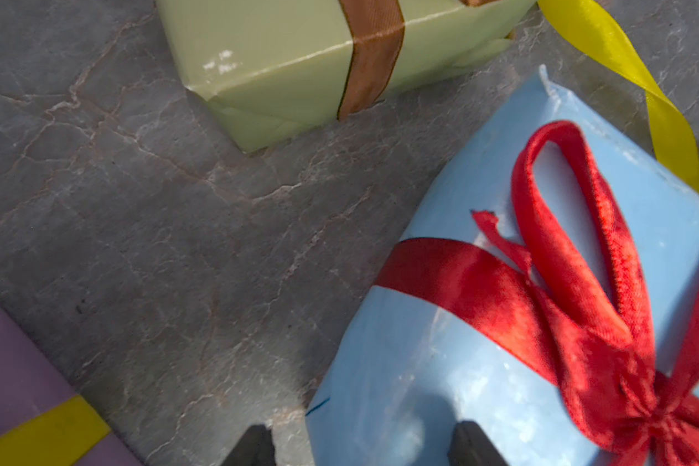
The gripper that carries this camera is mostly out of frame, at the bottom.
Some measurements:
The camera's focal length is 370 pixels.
(1) What two moves in the plane at right angles to the fingers would put the TCP in line with the light blue box @ x=418, y=372?
a: right 15 millimeters, up 20 millimeters b: right 15 millimeters, down 20 millimeters
Solution: a: right 15 millimeters, up 20 millimeters
(2) How long is a straight line from the fingertips to the red bow @ x=588, y=342?
a: 154 millimeters b: 62 millimeters c: 40 millimeters d: 98 millimeters
Solution: b: 62 millimeters
